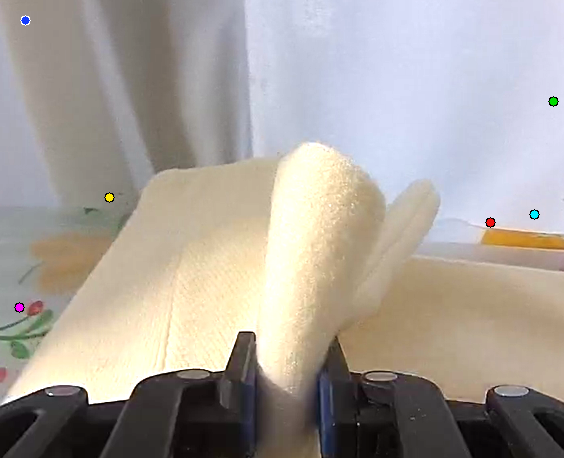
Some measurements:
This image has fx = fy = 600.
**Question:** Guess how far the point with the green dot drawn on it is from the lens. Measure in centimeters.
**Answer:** Approx. 32.1 cm.

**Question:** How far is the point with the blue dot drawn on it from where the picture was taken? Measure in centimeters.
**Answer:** Approx. 32.9 cm.

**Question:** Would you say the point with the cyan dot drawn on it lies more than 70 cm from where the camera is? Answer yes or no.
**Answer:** No.

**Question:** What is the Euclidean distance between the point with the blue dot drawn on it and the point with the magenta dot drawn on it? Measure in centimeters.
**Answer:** Approx. 17.5 cm.

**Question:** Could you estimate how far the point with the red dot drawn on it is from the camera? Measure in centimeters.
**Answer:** Approx. 38.7 cm.

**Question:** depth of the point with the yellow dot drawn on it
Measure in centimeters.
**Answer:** Approx. 41.9 cm.

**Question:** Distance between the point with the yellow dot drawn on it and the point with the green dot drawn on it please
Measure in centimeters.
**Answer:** Approx. 30.5 cm.

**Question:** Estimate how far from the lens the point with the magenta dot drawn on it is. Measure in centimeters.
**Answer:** Approx. 33.4 cm.

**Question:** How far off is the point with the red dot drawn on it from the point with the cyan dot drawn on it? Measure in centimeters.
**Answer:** Approx. 3.1 cm.

